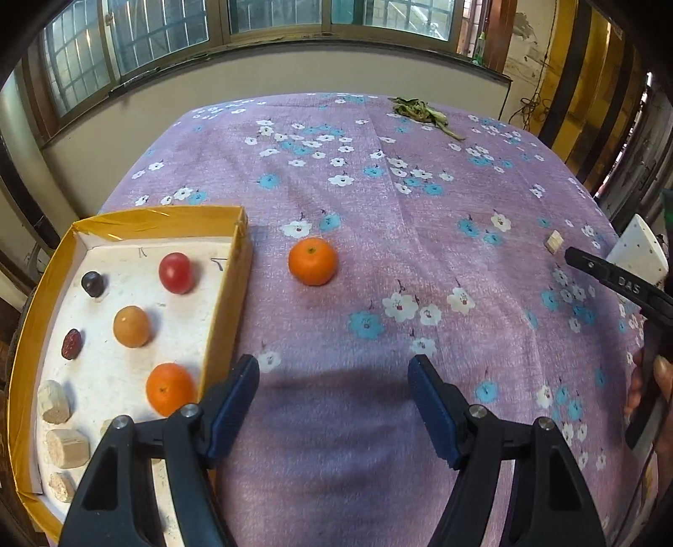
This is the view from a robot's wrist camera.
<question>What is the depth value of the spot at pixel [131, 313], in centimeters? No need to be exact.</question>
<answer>15 cm</answer>
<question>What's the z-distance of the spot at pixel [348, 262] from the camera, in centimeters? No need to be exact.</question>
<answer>20 cm</answer>
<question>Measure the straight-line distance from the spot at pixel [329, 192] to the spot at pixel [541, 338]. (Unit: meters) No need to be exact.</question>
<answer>0.25 m</answer>
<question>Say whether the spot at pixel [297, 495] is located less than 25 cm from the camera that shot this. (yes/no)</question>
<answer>Yes</answer>
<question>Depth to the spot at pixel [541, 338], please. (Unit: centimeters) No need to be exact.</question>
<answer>17 cm</answer>
